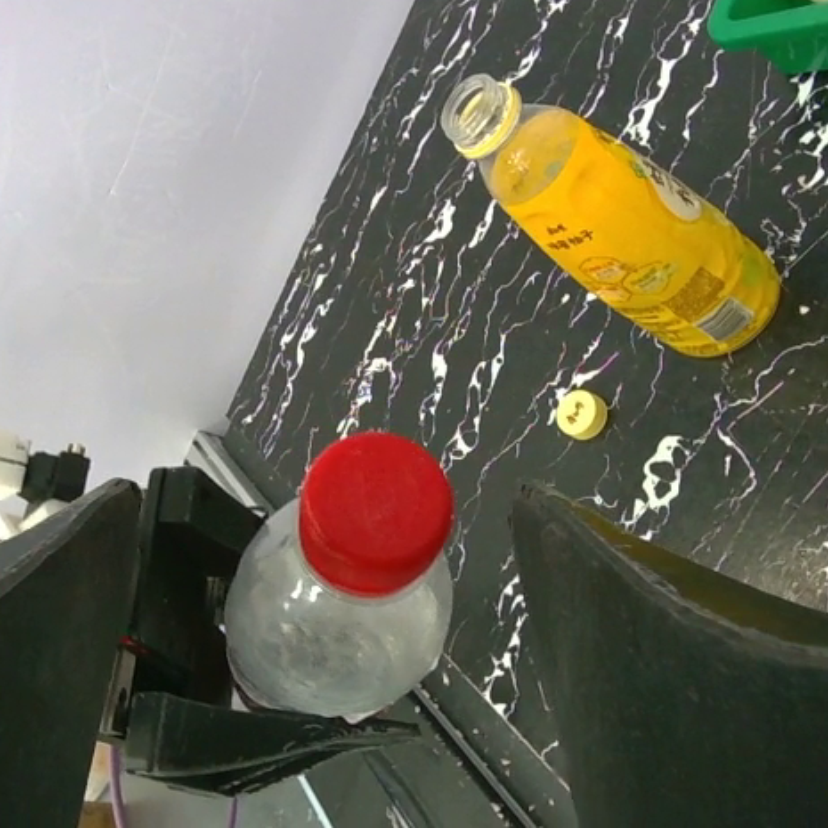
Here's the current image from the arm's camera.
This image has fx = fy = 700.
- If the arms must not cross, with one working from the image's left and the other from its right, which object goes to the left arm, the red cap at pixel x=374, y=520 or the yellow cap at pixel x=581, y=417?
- The red cap
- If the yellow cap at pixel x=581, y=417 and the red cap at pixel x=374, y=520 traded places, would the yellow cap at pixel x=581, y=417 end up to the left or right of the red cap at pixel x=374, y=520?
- Left
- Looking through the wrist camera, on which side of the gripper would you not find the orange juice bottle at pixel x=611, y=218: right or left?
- Left
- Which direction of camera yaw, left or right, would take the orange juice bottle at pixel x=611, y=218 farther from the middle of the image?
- Left
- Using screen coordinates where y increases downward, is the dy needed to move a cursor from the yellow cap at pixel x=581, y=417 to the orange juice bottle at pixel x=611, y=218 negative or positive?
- Negative
